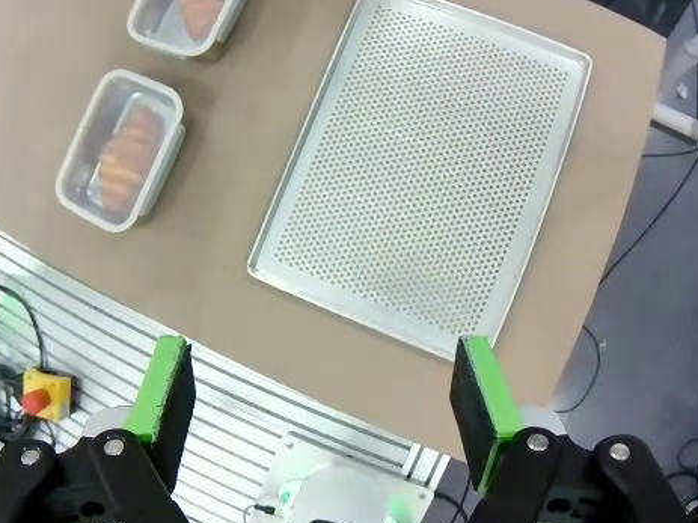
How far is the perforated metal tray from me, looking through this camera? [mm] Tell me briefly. 642 millimetres or so.
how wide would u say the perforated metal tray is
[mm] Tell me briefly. Probably around 310 millimetres.
